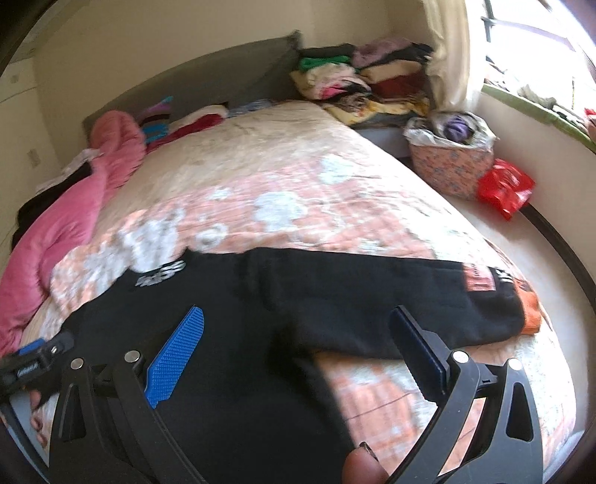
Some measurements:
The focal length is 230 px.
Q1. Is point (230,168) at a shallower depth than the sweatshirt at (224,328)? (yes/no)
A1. No

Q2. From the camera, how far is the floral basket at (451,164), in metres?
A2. 0.961 metres

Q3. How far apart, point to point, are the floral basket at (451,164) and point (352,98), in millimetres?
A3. 691 millimetres

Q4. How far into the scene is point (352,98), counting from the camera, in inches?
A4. 45.0 inches

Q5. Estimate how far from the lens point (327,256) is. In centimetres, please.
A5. 29.5 centimetres

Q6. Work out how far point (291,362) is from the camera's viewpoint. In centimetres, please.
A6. 19.1 centimetres

